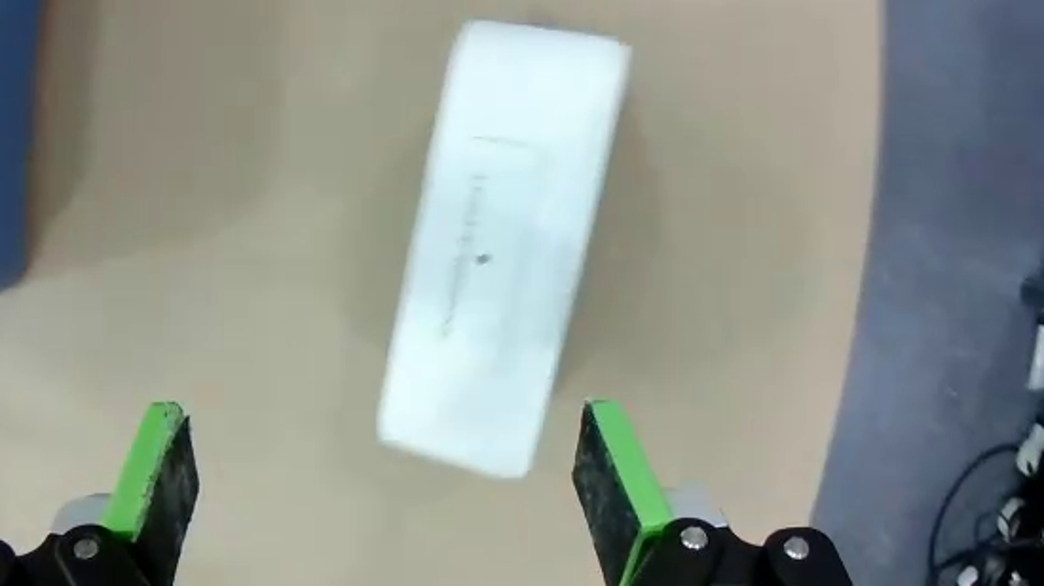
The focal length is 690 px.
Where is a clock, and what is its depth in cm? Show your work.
Pixel: (502, 247)
Edges: (444, 463), (548, 29)
Span in the image = sqrt((548 - 444)**2 + (463 - 29)**2) = 446 px
Actual span ~ 12.6 cm
Depth = focal length * actual span / span in the image = 690 * 12.6 / 446 = 19.5 cm
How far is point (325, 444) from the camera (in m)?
0.283
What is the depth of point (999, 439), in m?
0.916
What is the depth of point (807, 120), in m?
0.237
